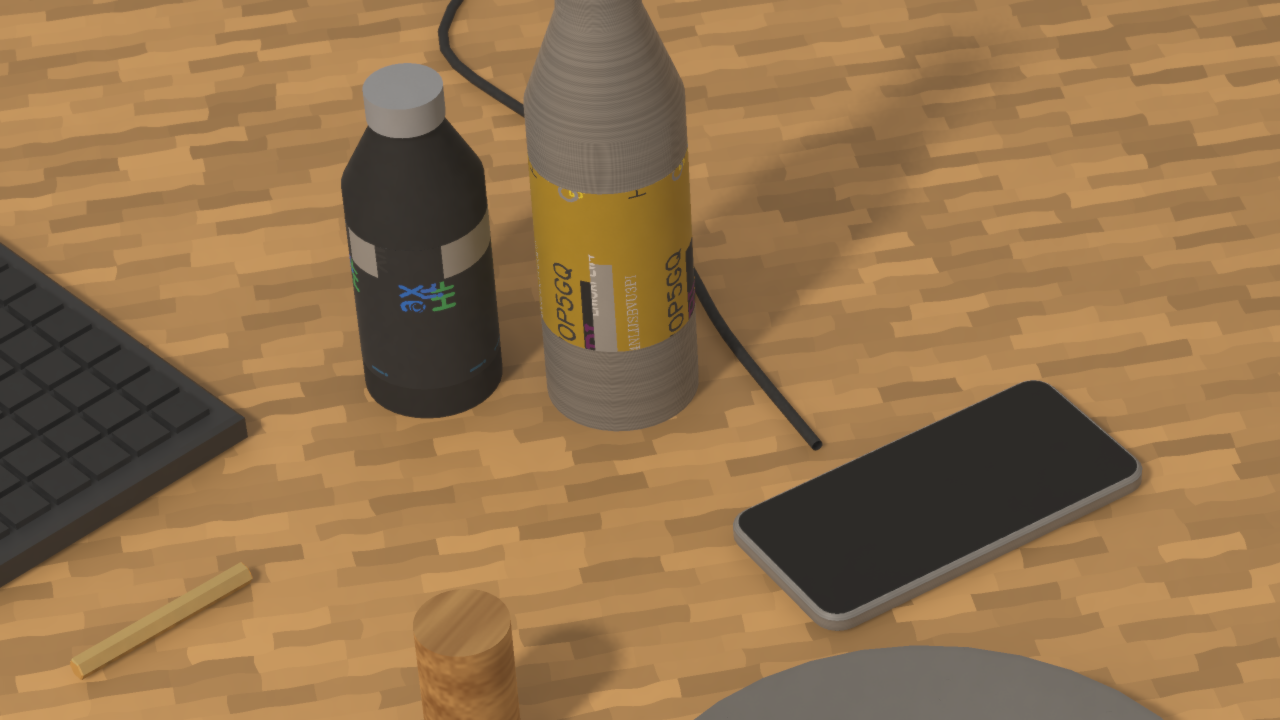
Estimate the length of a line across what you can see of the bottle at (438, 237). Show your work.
Real span ≈ 5.4 cm
Edge pixels: (348, 247), (489, 233)
Span in pixels = √((489 − 348)² + (247 − 233)²) = 142 px
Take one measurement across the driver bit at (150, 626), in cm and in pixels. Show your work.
Real span ≈ 7.7 cm
Edge pixels: (73, 671), (249, 570)
Span in pixels = √((249 − 73)² + (671 − 570)²) = 203 px
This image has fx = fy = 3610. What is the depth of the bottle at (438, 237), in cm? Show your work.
Distance from the camera = focal length × real span / span in pixels = 3610 × 5.4 / 142 = 137.3 cm
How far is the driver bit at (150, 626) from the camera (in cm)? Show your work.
Distance from the camera = focal length × real span / span in pixels = 3610 × 7.7 / 203 = 136.9 cm
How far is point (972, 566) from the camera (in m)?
1.326
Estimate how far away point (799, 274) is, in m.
1.469
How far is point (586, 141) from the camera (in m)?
1.312
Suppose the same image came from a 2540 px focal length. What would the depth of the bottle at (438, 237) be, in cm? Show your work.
Distance from the camera = focal length × real span / span in pixels = 2540 × 5.4 / 142 = 96.6 cm
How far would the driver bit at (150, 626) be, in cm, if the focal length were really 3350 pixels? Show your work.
Distance from the camera = focal length × real span / span in pixels = 3350 × 7.7 / 203 = 127.1 cm
